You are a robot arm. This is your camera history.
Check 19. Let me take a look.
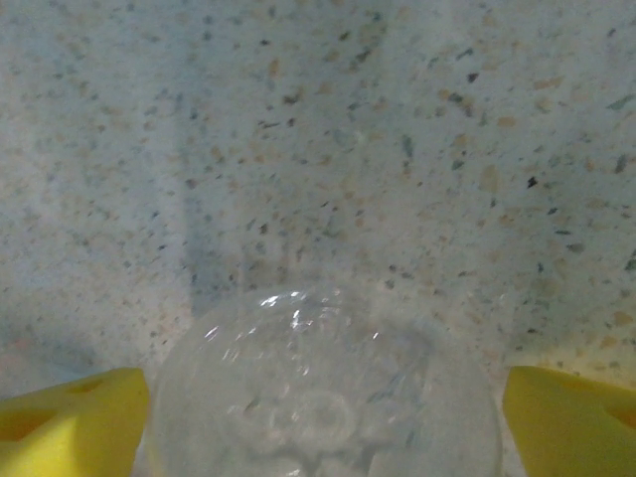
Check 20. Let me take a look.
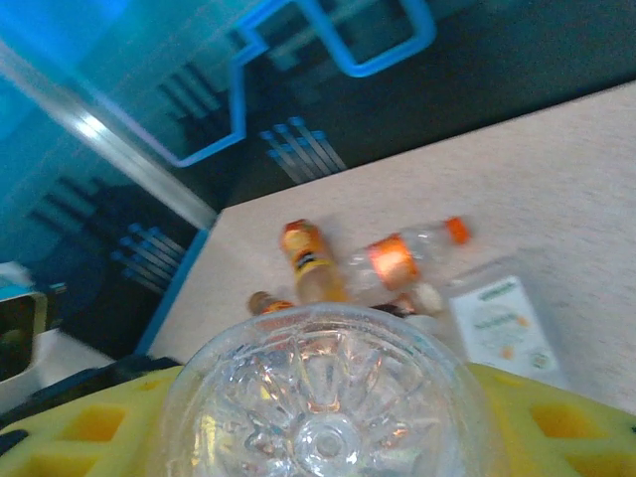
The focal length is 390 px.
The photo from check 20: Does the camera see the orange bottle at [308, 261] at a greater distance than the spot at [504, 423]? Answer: yes
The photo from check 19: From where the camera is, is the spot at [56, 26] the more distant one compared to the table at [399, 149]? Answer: yes
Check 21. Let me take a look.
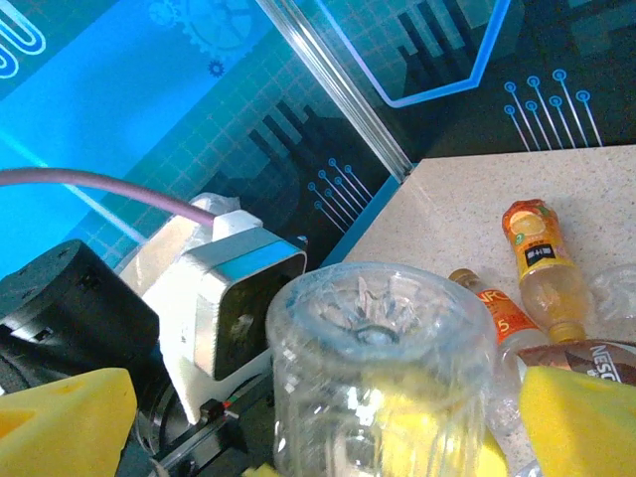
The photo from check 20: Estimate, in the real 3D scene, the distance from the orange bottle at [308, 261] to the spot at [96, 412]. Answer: 447 millimetres
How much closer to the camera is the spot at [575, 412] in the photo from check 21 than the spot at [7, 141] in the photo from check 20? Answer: 625 millimetres
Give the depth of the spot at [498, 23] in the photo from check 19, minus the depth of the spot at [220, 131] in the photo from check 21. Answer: -674 millimetres
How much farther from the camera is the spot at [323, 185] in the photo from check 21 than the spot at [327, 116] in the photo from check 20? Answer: 229 millimetres
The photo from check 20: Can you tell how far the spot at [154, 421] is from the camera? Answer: 69 millimetres
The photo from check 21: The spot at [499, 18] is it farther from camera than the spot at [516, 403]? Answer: yes
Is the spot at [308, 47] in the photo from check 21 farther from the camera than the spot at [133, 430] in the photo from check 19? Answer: yes
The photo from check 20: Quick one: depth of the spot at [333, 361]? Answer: 74 millimetres
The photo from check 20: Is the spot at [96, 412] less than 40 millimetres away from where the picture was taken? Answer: no
